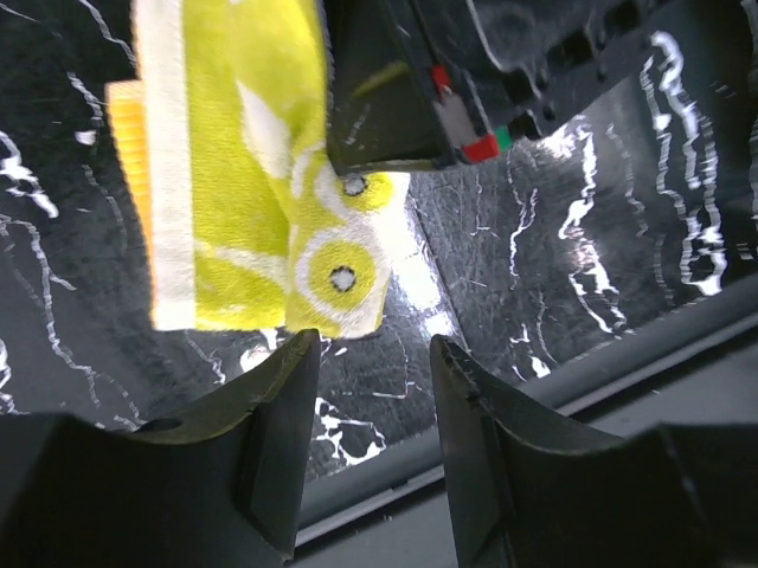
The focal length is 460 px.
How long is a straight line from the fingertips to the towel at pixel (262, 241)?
approx. 2.8 inches
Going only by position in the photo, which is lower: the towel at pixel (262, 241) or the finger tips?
the finger tips
